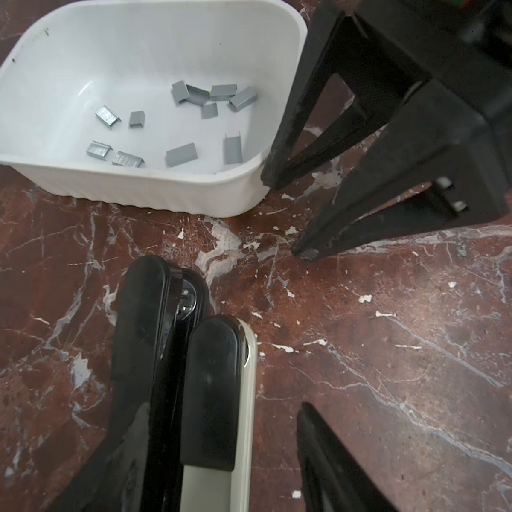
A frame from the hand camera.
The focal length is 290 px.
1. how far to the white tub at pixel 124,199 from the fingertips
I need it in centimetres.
18.1 cm
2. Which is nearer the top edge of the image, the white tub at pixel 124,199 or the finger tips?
the white tub at pixel 124,199
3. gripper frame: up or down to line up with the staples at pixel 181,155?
up
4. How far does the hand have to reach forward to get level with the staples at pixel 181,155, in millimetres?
203 mm
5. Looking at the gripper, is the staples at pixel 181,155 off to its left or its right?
left
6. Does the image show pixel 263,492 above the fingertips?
no
